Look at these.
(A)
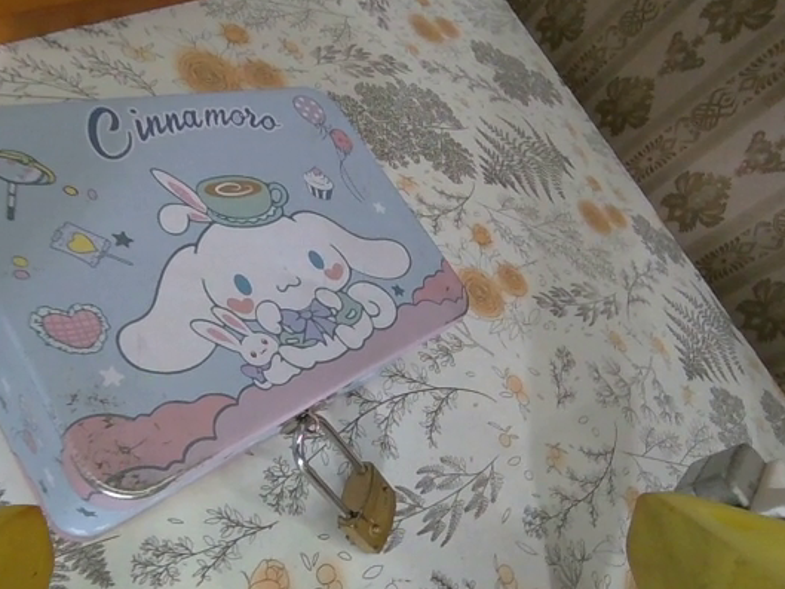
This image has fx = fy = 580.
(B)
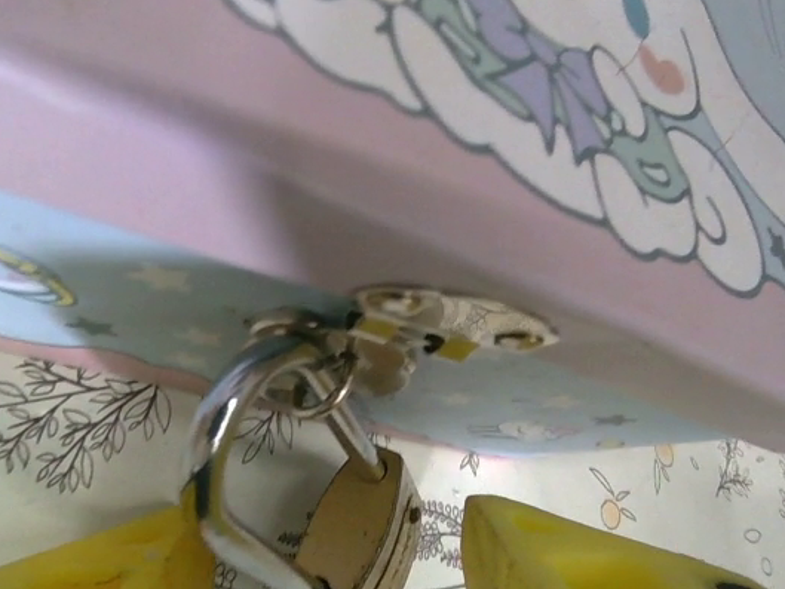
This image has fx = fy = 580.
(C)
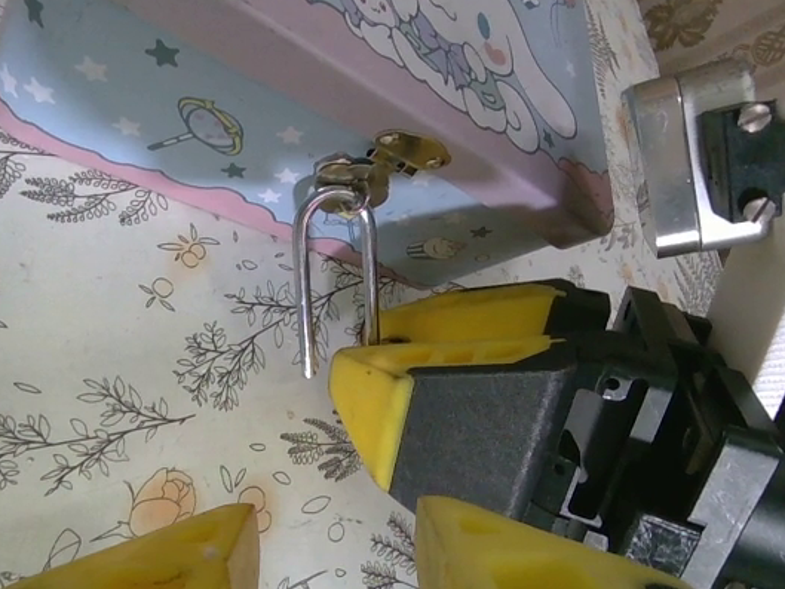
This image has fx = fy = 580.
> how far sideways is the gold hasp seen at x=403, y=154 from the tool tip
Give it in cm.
Right by 1.6 centimeters.
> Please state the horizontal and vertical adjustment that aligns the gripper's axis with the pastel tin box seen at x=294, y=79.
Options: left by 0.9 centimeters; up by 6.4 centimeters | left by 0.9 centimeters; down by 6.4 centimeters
left by 0.9 centimeters; up by 6.4 centimeters
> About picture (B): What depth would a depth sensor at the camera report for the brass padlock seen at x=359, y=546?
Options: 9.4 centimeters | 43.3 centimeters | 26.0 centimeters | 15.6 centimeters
9.4 centimeters
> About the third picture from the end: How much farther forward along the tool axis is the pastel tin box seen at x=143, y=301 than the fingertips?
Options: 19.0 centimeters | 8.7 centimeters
8.7 centimeters
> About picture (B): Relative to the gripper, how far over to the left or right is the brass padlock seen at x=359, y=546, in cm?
Right by 0.4 centimeters.
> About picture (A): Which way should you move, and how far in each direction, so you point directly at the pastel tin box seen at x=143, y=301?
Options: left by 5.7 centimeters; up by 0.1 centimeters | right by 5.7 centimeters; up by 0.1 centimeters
left by 5.7 centimeters; up by 0.1 centimeters
